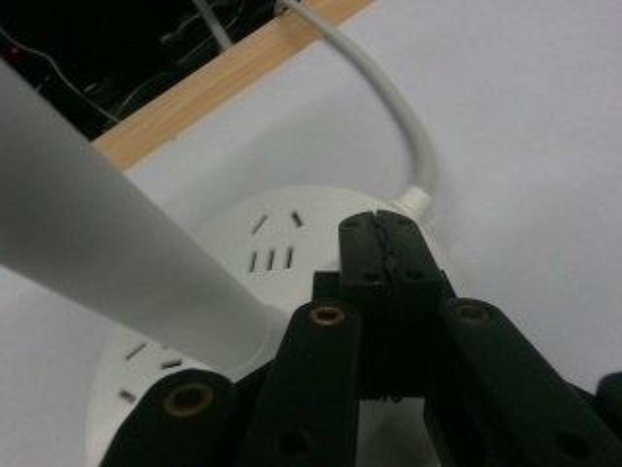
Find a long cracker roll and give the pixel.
long cracker roll not visible
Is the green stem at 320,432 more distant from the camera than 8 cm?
no green stem in view
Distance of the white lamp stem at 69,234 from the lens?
6.6 cm
